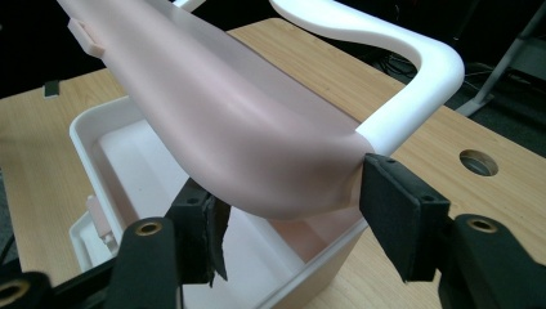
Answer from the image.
What's the distance from my viewpoint to the handle located at (401,44)? -> Approximately 17.2 cm
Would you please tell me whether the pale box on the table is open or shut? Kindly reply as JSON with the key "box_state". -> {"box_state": "open"}
Which one's nearer, the spot at (189,66) or the spot at (482,81)? -> The spot at (189,66)
ok so the spot at (357,232) and the lid located at (225,122), which one is further away from the camera in this shot -> The spot at (357,232)
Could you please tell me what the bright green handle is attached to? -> The handle is actually white, and it is attached to the pale pink lid.
Give the depth of the spot at (53,215) relative to the camera. -> Approximately 31.1 cm
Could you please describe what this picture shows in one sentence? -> A gripper with dark fingers is at a pale pink lid with a white handle, above a pale box on a light wooden table.
